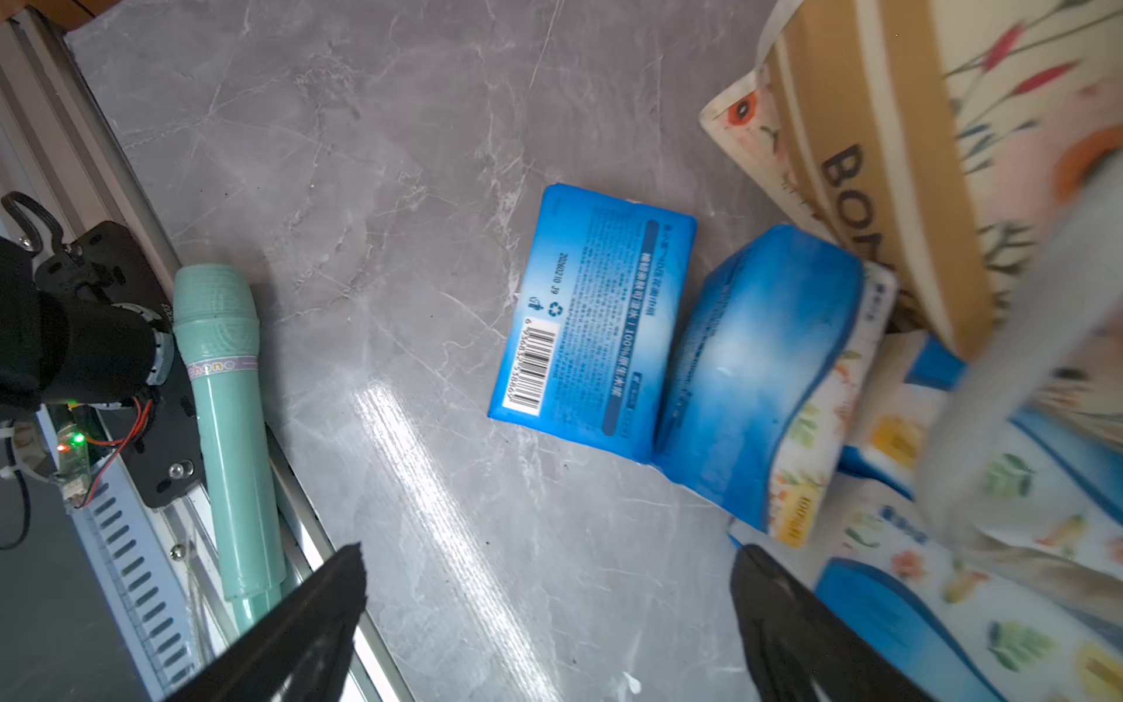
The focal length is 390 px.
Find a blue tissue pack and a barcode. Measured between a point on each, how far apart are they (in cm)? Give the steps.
Blue tissue pack: pixel (579, 386), depth: about 20.2 cm
Barcode: pixel (524, 396), depth: about 20.4 cm
Difference across the image: about 2.9 cm
Depth difference = 20.4 - 20.2 = 0.2 cm
Total distance = sqrt(difference across the image^2 + depth difference^2) = sqrt(2.9^2 + 0.2^2) = 2.9 cm
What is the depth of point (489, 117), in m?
0.307
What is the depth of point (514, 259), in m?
0.290
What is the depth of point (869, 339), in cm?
18.5
